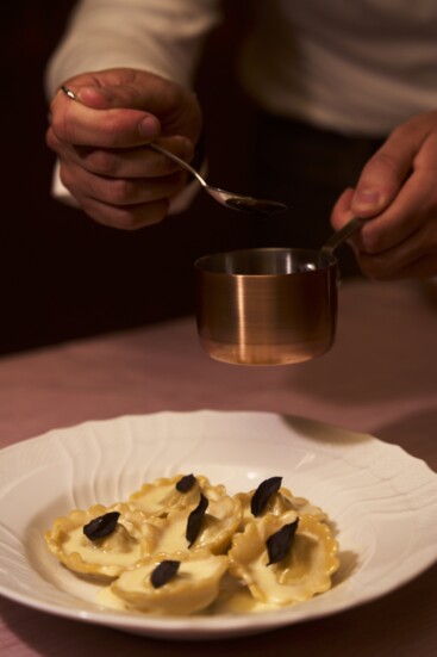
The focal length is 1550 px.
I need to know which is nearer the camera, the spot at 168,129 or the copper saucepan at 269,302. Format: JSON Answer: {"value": "copper saucepan at 269,302"}
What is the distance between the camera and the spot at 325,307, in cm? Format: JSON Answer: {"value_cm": 94.7}
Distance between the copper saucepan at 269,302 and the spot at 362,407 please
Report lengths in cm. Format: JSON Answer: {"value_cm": 23.7}
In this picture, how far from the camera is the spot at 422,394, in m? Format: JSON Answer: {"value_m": 1.152}
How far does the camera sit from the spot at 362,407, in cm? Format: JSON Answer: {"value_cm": 113.2}
